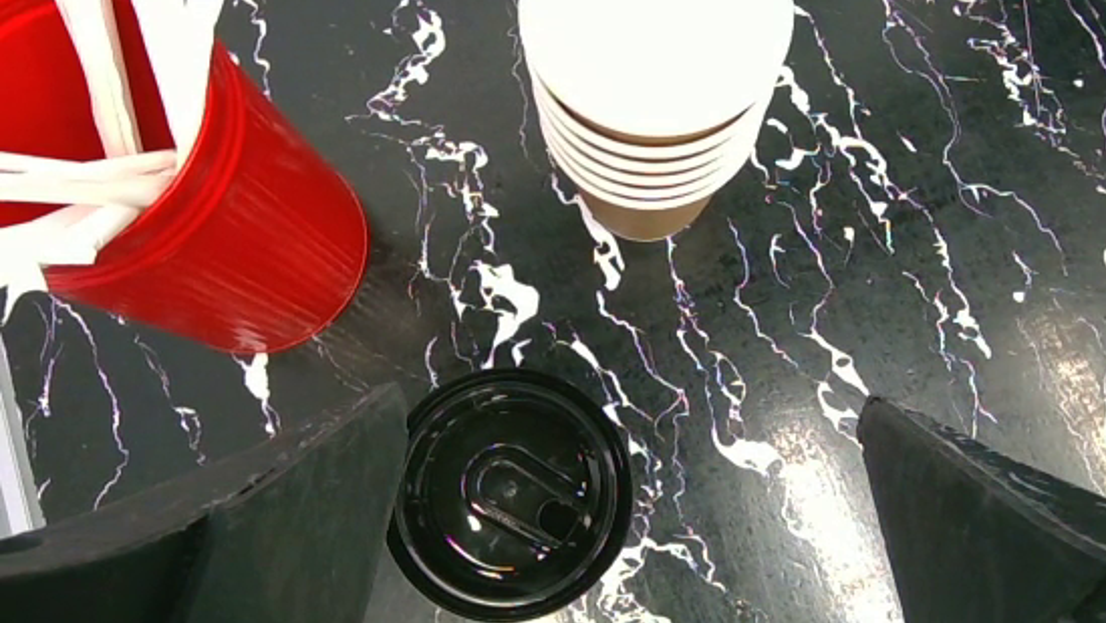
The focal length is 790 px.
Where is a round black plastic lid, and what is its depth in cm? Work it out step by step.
Pixel: (512, 511)
Edge pixels: (492, 619), (537, 373)
Apparent size = sqrt((537 - 492)^2 + (619 - 373)^2) = 250 px
Real size: about 8.7 cm
Distance from the camera = focal length * real size / apparent size = 790 * 8.7 / 250 = 27.5 cm
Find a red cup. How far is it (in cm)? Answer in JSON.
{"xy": [244, 259], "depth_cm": 28.9}
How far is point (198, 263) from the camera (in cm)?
26.9
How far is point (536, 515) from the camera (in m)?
0.293
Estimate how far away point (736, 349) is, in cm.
38.5
